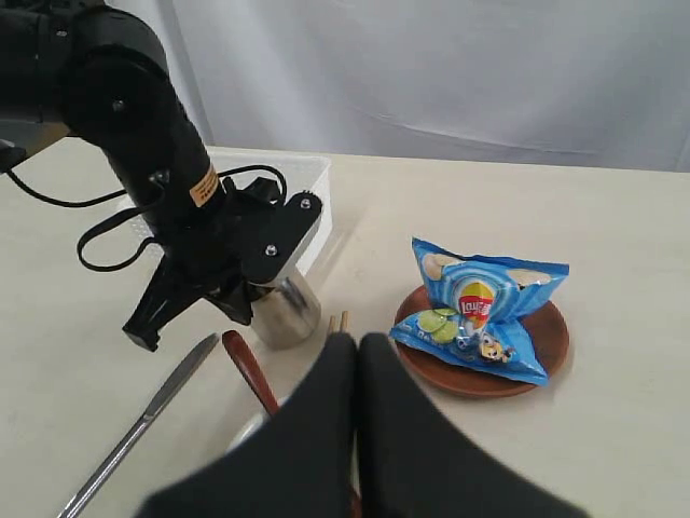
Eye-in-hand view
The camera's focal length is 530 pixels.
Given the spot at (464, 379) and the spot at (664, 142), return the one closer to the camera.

the spot at (464, 379)

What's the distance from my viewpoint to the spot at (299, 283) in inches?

18.7 inches

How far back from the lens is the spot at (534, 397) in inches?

16.8 inches

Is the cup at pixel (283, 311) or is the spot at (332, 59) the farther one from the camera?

the spot at (332, 59)

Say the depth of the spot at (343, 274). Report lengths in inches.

23.0 inches

